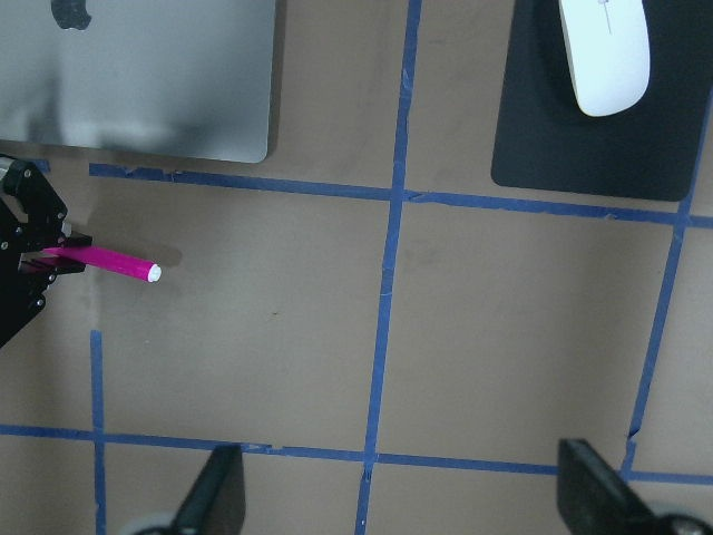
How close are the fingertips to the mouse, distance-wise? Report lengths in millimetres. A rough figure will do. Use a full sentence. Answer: The straight-line distance between the gripper tips and the mouse is 350 millimetres.
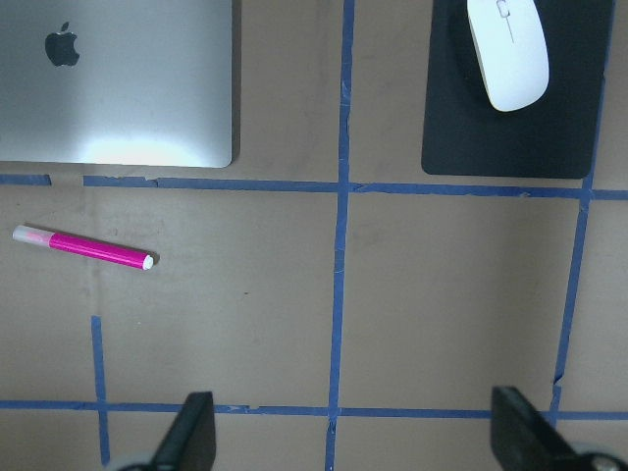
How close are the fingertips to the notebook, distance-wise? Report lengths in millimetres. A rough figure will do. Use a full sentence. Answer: The straight-line distance between the gripper tips and the notebook is 369 millimetres.
